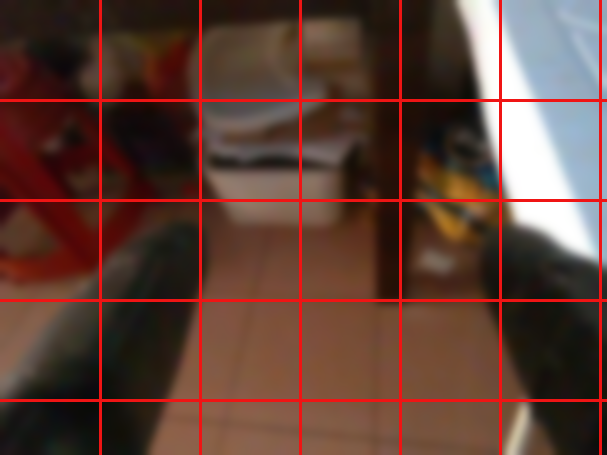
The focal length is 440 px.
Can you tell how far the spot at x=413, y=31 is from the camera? around 0.432 meters
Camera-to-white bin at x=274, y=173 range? around 0.878 meters
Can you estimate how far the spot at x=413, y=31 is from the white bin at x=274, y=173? around 0.485 meters
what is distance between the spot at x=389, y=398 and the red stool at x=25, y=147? around 0.783 meters
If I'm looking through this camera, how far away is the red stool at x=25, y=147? around 0.777 meters
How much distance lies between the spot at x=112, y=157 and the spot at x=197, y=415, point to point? around 0.576 meters
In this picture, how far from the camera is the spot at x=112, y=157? around 0.978 meters
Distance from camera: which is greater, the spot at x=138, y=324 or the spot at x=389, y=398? the spot at x=389, y=398
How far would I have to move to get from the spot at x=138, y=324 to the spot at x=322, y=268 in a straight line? around 0.883 meters
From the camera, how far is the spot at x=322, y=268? around 0.944 meters
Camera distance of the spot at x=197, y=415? around 0.804 meters
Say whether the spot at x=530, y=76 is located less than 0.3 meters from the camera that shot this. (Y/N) Y
